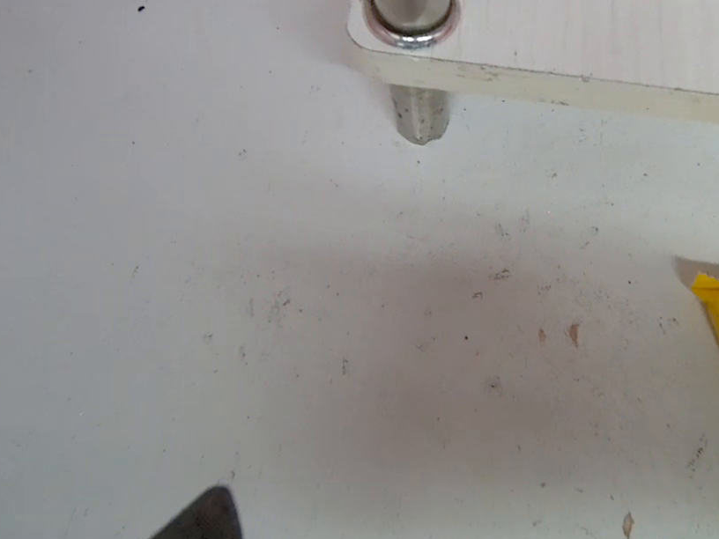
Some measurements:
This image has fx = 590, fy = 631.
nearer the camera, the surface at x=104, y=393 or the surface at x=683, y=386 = The surface at x=683, y=386.
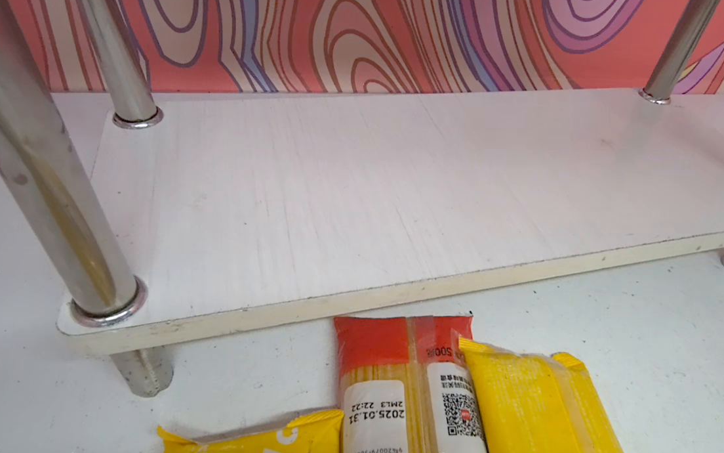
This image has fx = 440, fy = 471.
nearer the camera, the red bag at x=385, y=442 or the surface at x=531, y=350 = The red bag at x=385, y=442.
